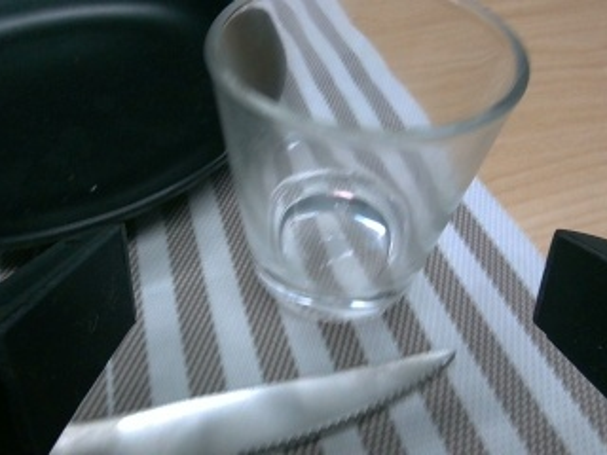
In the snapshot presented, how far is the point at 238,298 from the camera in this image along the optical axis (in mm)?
146

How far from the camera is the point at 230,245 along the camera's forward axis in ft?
0.52

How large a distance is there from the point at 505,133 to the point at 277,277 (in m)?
0.15

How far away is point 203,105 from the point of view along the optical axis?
0.648ft

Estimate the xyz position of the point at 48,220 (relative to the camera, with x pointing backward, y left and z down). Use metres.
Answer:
(-0.142, 0.090, -0.002)

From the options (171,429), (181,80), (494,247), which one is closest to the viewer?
(171,429)

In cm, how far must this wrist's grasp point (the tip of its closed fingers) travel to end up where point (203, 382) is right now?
5.9

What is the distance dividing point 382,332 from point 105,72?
195 millimetres

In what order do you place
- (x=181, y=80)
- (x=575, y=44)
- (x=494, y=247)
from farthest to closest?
(x=575, y=44) > (x=181, y=80) > (x=494, y=247)

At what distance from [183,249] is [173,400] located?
0.06 meters

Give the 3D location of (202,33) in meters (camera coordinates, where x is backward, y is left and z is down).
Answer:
(-0.232, 0.058, -0.111)

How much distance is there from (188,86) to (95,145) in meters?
0.06

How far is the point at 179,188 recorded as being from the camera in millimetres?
149

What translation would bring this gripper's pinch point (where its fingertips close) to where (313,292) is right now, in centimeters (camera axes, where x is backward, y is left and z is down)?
(-2.6, 0.5, 1.6)

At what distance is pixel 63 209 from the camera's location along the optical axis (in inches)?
5.98

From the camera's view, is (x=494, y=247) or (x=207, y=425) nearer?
(x=207, y=425)

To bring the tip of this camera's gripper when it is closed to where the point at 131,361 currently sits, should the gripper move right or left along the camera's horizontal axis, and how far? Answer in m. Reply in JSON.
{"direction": "left", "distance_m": 0.063}

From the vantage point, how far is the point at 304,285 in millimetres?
137

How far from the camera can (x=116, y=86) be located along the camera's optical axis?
21.2 cm

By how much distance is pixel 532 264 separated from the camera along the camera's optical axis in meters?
0.16

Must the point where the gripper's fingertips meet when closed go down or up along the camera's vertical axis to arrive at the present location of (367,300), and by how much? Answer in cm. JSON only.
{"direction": "down", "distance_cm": 1.9}

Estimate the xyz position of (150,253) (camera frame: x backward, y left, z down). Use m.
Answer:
(-0.155, 0.058, 0.010)

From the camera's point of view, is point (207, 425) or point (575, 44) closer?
point (207, 425)

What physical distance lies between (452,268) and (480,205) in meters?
0.04

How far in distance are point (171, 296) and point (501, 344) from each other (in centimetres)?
11.5

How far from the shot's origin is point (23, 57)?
22.4 cm
